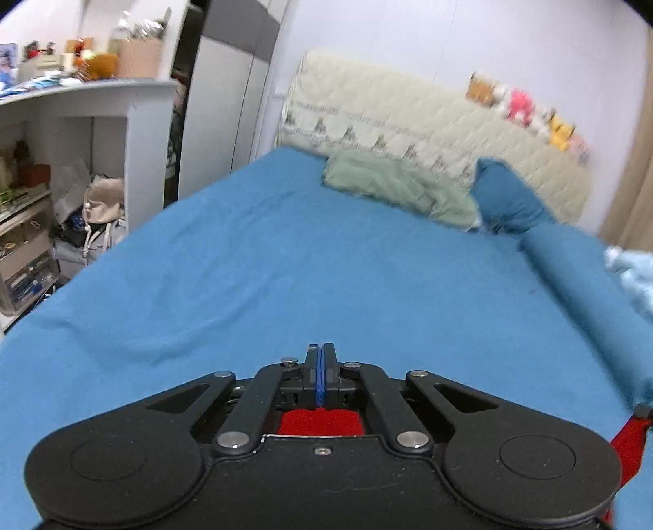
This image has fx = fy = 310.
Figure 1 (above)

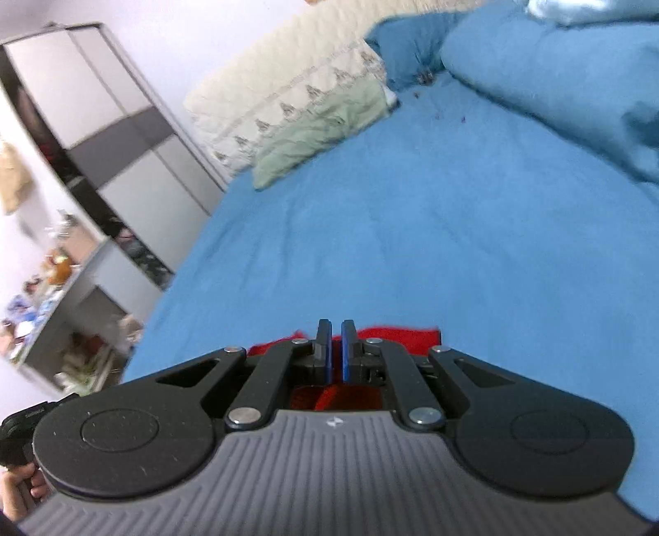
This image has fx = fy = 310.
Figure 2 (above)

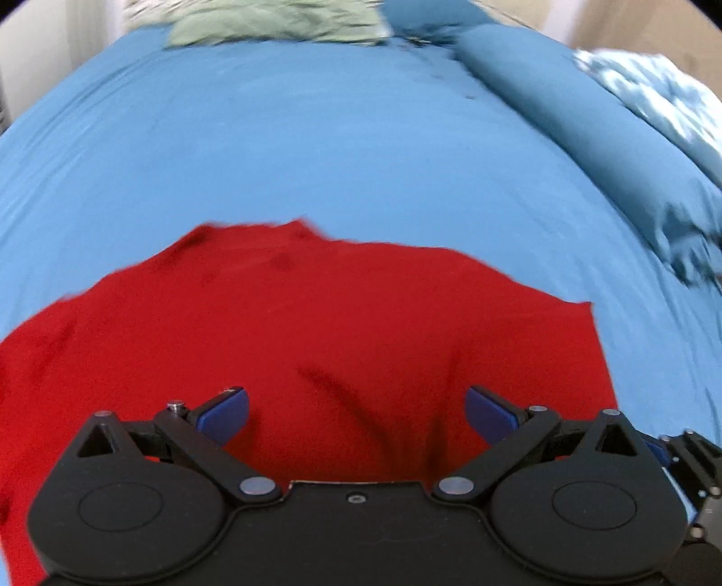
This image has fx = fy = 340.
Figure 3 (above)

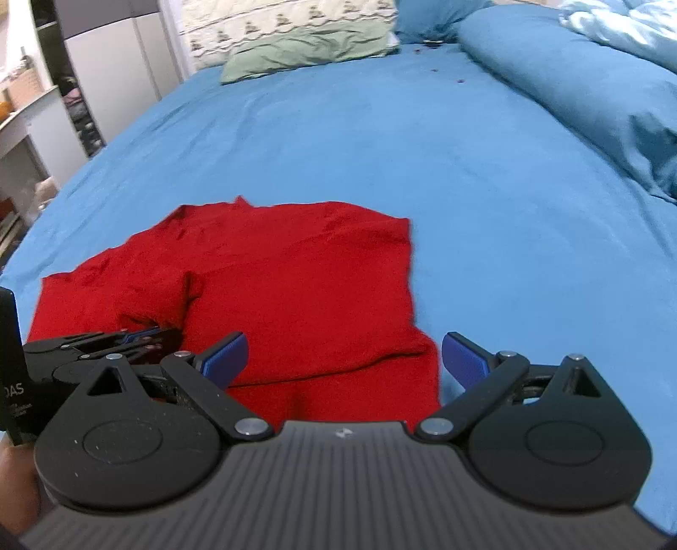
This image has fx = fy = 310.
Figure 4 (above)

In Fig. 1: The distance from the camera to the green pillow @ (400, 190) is 105.8 centimeters.
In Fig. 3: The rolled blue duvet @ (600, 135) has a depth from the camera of 42.5 centimeters.
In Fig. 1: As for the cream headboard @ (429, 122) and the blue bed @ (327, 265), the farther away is the cream headboard.
